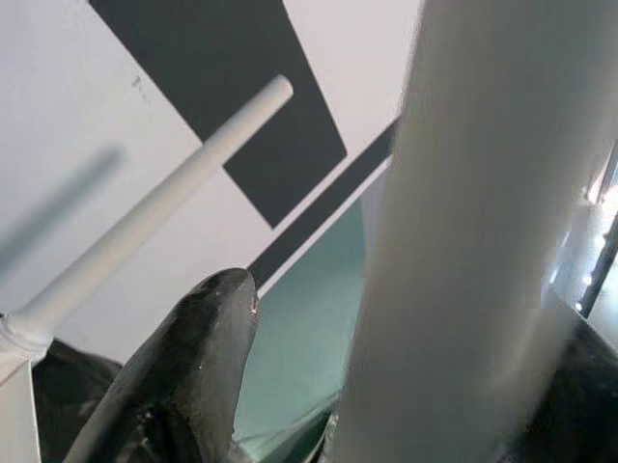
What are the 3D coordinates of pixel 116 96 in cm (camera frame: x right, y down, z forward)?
(-21.7, -14.6, 42.1)

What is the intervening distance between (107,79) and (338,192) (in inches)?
19.15

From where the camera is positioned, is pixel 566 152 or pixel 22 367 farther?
pixel 22 367

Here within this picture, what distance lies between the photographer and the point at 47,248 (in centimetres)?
44.6

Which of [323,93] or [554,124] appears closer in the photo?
[554,124]

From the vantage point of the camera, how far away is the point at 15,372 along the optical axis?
31.7 centimetres

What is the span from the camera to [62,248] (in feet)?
1.503

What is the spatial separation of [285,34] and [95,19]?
0.233 meters

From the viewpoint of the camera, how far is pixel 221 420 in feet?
0.243

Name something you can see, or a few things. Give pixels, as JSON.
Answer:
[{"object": "leg", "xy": [463, 241]}]

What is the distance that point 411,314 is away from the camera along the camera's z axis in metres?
0.067

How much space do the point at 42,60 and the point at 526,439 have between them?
460 millimetres

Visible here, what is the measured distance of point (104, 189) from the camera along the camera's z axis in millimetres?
460

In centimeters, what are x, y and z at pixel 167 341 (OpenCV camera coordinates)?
(-2.5, 1.9, 6.7)

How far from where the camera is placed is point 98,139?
16.85 inches

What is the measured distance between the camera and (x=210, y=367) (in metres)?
0.067

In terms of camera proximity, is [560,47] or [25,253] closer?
[560,47]

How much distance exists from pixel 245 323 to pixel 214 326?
1.9 cm
